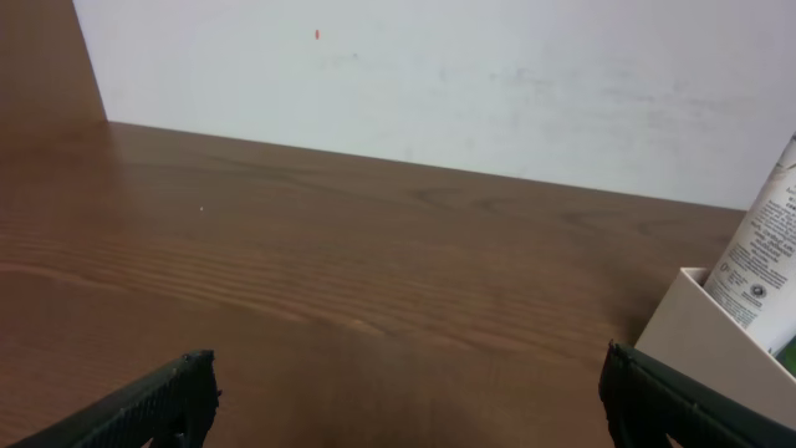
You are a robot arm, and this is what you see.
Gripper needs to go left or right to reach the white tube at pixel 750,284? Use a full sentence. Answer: The white tube at pixel 750,284 is positioned to the gripper's right.
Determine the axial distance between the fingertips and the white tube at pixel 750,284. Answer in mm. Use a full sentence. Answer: Along the gripper's pointing direction, the white tube at pixel 750,284 lies ahead of the fingertips by 127 mm.
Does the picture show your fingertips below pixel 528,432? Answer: No.
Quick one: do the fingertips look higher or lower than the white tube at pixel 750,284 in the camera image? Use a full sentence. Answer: The fingertips are lower in the camera image.
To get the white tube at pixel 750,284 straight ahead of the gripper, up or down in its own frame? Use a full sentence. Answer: To aim directly at the white tube at pixel 750,284, the end effector must shift, in its own frame, down.
